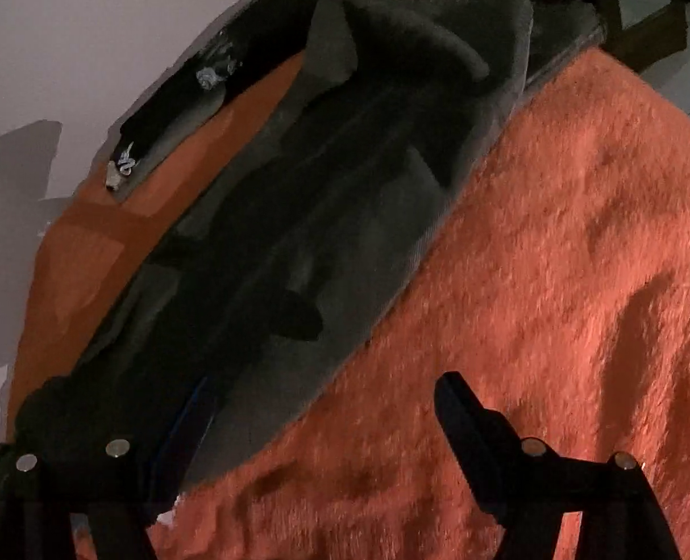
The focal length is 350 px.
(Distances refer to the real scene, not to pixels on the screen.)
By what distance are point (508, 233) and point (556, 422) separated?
0.291 feet

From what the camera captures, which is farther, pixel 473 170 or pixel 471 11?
pixel 471 11

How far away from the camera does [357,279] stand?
182 millimetres

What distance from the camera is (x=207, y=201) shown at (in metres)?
0.314

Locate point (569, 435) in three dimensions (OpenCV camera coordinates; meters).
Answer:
(0.088, 0.059, 0.105)

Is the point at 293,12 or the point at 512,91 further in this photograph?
the point at 293,12

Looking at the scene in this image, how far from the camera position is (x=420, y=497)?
0.124 meters

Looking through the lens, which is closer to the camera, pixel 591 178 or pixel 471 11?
pixel 591 178

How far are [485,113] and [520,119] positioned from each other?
0.079 feet

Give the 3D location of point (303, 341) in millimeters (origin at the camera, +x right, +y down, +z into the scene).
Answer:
(-22, 33, 184)

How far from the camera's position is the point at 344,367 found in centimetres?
17.0

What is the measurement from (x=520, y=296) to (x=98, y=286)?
517mm

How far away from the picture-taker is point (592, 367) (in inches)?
4.37

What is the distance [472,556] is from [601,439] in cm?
6.8

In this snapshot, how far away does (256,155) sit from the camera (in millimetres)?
298

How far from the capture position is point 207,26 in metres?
0.790

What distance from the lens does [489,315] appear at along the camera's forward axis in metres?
0.145
